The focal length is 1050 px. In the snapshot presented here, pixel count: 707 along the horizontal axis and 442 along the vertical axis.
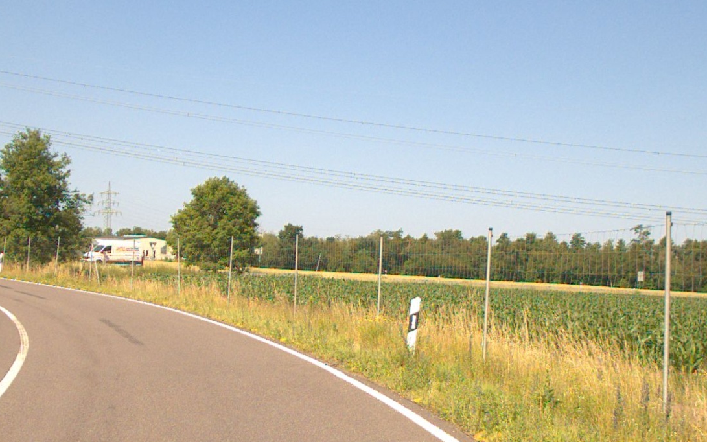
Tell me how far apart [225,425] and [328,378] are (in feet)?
13.0

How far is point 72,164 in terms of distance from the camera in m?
67.7

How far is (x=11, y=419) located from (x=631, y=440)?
19.1ft

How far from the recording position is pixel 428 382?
1254cm

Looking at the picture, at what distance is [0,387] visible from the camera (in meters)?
12.5

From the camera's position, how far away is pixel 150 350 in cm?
1748

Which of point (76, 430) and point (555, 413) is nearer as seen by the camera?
point (76, 430)

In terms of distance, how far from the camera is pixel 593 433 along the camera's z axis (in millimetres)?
8403

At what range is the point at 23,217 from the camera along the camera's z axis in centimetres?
6678

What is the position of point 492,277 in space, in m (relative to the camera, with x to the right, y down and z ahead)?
(1.84, 0.71, 13.92)

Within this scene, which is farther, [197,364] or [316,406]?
[197,364]

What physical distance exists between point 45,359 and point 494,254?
705 cm

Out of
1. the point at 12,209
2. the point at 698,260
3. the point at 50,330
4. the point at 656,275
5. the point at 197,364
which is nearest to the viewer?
the point at 698,260

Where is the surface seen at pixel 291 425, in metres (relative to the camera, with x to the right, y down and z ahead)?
(-0.60, 1.88, 9.98)

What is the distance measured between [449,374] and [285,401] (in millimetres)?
2572

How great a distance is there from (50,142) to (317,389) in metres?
59.3

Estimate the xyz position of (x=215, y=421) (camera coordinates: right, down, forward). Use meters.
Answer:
(-1.36, 1.88, 10.17)

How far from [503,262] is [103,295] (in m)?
23.9

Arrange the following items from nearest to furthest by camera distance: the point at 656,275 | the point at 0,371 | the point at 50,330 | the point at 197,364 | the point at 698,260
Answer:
1. the point at 698,260
2. the point at 656,275
3. the point at 0,371
4. the point at 197,364
5. the point at 50,330

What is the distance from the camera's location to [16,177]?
2658 inches

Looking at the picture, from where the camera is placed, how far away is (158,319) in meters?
24.8

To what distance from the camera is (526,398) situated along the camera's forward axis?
10077mm

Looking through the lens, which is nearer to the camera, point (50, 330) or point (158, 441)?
point (158, 441)
